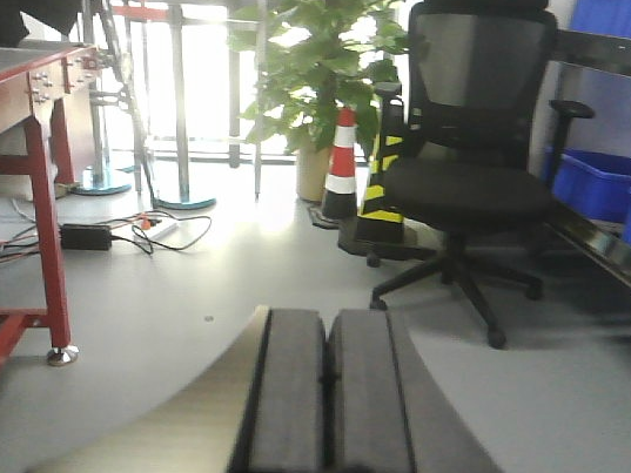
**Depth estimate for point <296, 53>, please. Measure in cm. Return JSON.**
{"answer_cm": 238.0}

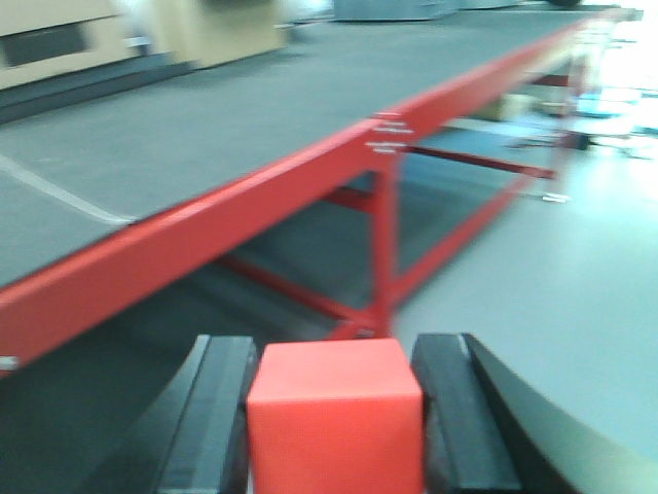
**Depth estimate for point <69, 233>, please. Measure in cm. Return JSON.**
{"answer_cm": 73.0}

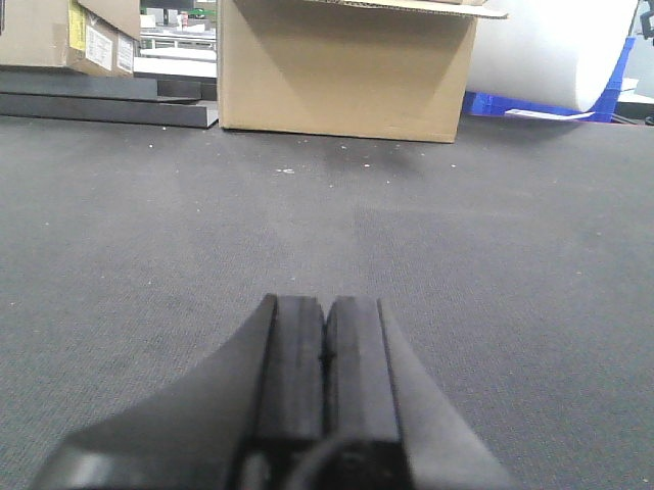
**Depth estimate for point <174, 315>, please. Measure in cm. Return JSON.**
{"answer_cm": 37.2}

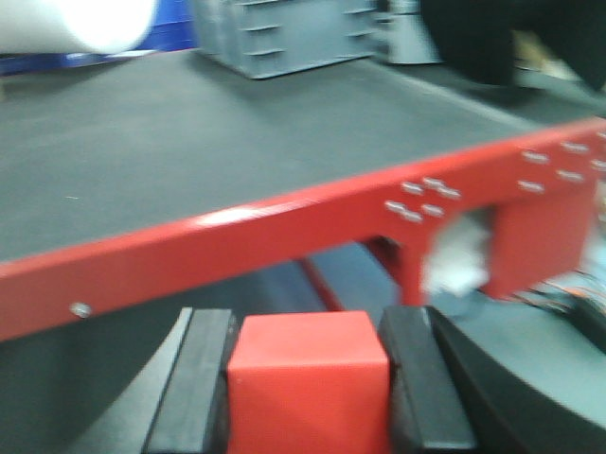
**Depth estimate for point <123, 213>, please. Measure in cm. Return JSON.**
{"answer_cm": 74.3}

